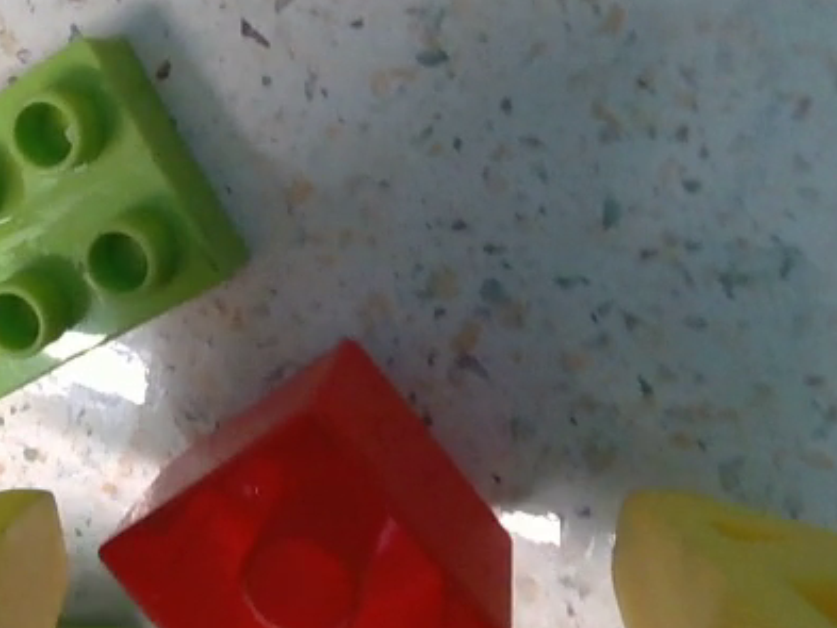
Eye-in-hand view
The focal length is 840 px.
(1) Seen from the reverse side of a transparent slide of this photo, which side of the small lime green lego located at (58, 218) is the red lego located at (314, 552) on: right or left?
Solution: left
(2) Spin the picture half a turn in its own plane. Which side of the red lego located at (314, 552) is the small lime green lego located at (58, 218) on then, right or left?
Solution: right
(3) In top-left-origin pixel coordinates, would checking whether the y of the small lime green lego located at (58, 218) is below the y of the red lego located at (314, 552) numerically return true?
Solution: yes
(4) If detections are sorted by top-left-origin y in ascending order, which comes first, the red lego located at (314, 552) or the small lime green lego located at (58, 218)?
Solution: the small lime green lego
